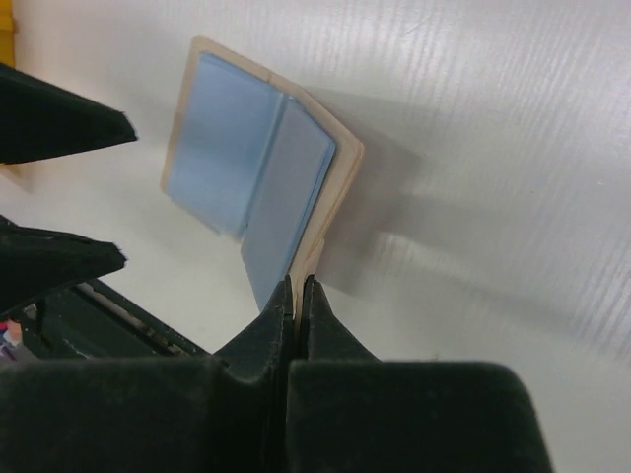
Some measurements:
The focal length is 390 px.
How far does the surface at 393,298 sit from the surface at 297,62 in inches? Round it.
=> approximately 5 in
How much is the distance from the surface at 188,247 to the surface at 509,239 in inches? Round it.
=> approximately 8 in
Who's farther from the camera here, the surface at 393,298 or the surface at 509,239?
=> the surface at 393,298
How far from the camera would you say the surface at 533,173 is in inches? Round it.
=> approximately 6 in
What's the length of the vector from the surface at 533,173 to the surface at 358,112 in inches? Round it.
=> approximately 3 in
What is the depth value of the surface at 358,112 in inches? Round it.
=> approximately 8 in
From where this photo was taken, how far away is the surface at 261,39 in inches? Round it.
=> approximately 8 in
